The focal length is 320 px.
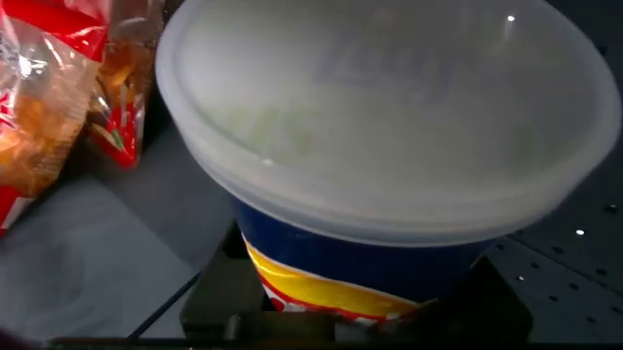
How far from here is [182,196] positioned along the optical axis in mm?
324

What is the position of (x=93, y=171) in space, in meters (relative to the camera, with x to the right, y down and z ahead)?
(-0.236, -0.005, 0.347)

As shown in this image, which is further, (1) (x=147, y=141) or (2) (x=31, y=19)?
(1) (x=147, y=141)

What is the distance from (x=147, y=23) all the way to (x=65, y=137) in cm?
13.3

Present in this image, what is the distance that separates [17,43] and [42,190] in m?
0.138

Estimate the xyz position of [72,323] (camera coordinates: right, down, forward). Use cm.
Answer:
(-18.3, 11.3, 24.6)

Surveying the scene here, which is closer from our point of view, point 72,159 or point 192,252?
point 192,252

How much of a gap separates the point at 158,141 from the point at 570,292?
1.354 feet

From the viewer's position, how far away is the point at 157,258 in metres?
0.281

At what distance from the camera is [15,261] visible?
0.281m

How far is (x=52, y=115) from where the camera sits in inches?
11.29

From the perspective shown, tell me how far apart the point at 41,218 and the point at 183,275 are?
0.164m

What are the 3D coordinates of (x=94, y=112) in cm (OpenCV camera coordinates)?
(-21.9, -6.5, 32.4)

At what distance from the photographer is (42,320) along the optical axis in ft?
0.812

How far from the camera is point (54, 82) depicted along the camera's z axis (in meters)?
0.277

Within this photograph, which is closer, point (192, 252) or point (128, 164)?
point (192, 252)

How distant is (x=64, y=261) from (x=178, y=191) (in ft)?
0.362

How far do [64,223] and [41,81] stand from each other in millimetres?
130

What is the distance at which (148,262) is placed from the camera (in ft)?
0.913

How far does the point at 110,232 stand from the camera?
0.298m

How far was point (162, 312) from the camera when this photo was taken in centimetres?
25.0
